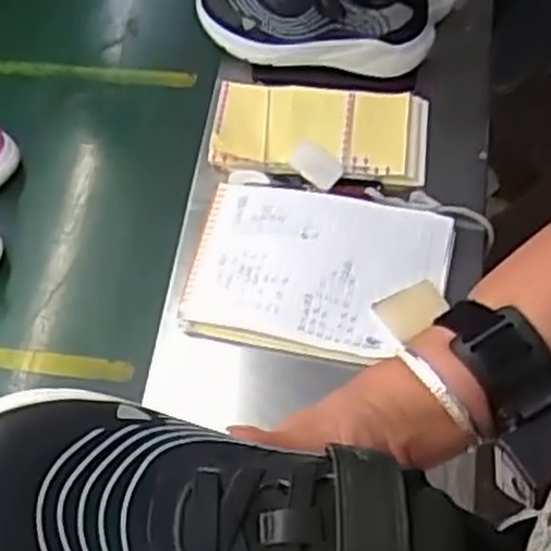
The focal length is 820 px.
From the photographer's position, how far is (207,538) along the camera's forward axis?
0.804ft

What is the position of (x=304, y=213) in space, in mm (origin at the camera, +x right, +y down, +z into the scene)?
(23, -50, 730)

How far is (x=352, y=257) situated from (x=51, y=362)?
272mm

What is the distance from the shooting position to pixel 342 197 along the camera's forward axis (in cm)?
74.5

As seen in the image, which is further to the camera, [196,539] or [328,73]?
[328,73]

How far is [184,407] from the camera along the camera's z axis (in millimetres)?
695

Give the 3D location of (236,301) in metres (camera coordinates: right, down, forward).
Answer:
(-0.033, 0.023, 0.688)

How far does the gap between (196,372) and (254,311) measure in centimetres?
7.2

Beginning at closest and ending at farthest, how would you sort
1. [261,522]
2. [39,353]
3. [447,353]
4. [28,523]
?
[28,523] → [261,522] → [447,353] → [39,353]

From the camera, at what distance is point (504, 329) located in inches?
15.69

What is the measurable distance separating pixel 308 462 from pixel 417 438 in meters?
0.130

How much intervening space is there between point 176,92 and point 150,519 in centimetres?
70.6

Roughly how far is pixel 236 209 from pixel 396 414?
1.264ft

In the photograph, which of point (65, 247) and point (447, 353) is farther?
point (65, 247)

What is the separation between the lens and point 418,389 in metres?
0.397

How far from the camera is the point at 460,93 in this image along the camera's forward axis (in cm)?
83.3

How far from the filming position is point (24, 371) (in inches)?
27.69

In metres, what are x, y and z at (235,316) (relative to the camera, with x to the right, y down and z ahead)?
(-0.033, 0.035, 0.680)

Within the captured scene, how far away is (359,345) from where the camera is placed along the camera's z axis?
67.3cm

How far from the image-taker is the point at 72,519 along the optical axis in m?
0.231

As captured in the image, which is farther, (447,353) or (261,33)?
(261,33)

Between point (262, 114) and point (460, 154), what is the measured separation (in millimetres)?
191

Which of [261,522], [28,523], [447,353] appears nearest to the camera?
[28,523]
